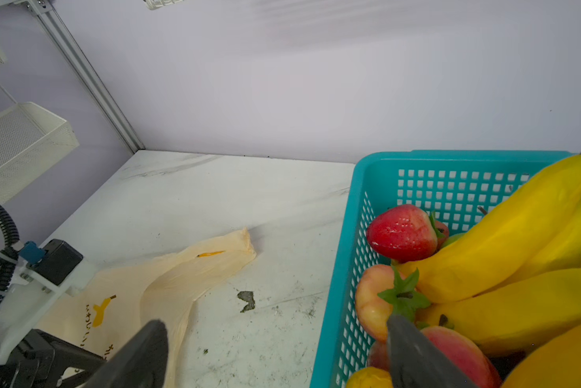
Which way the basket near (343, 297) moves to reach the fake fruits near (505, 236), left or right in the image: right.
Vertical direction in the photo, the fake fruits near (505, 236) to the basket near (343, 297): down.
